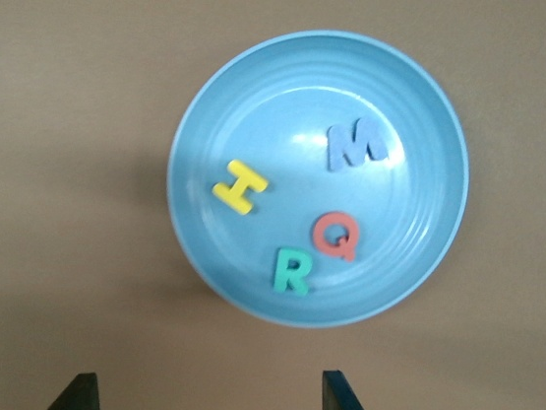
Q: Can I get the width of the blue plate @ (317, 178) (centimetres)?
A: 19.6cm
